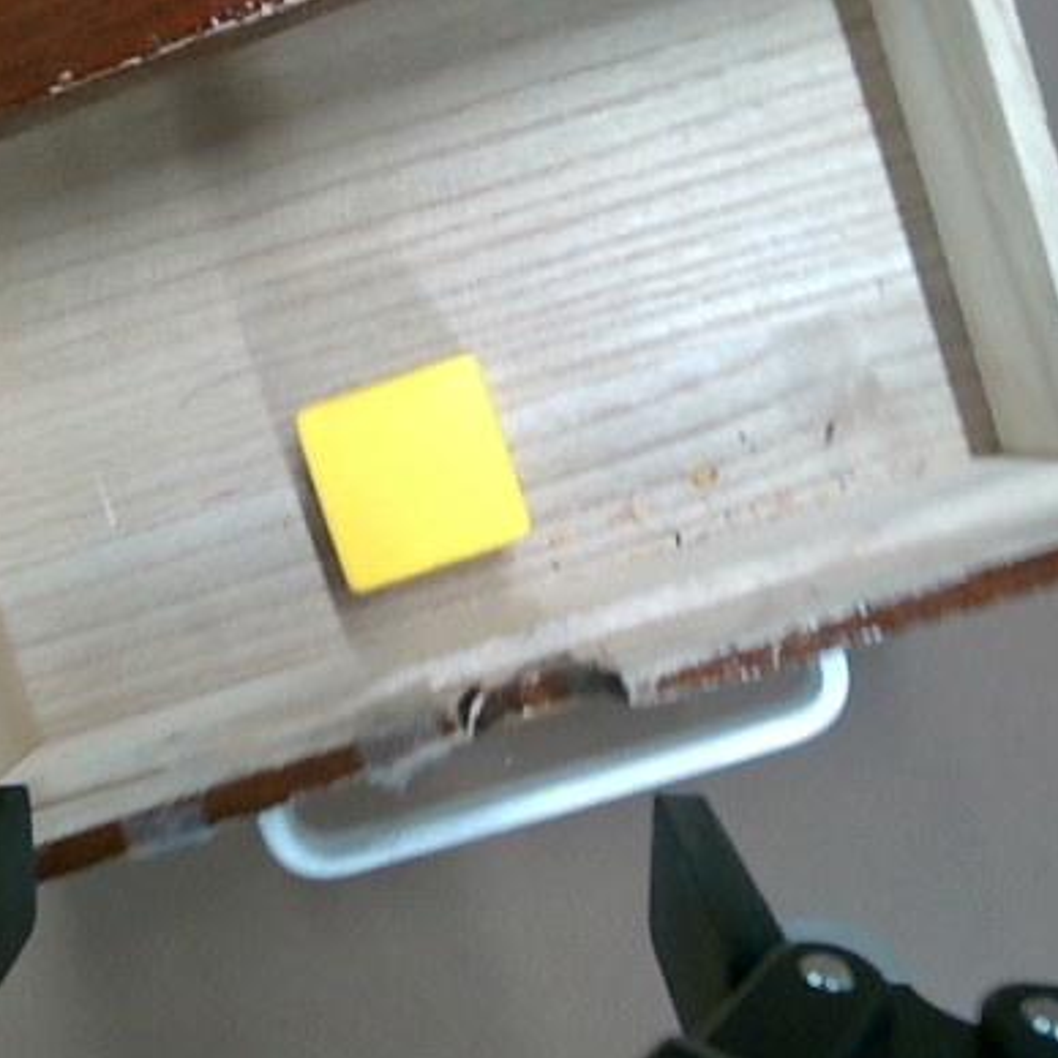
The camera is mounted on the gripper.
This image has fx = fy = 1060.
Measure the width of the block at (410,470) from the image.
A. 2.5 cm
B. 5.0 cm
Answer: B
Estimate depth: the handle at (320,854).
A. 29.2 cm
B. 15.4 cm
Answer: A
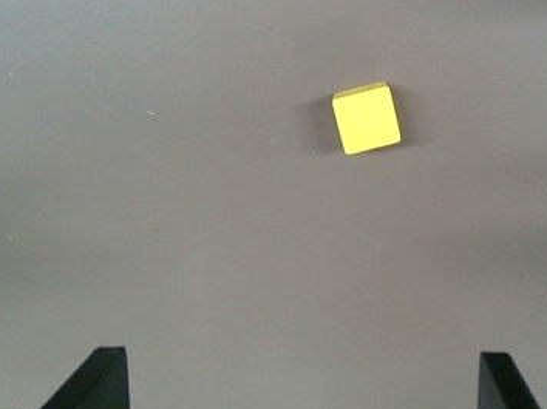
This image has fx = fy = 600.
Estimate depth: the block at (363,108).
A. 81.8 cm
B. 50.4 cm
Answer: B
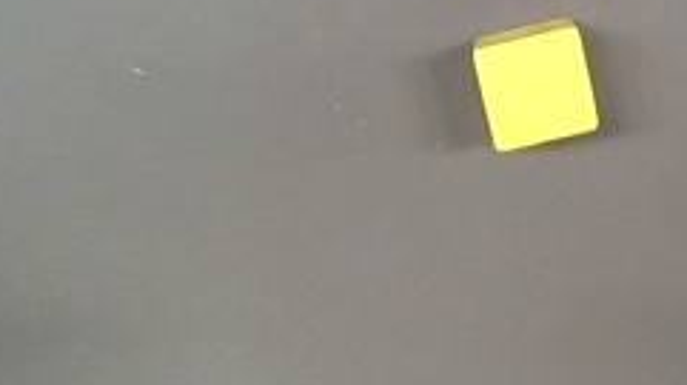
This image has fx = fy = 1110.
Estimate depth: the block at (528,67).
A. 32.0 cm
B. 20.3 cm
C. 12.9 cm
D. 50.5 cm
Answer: D
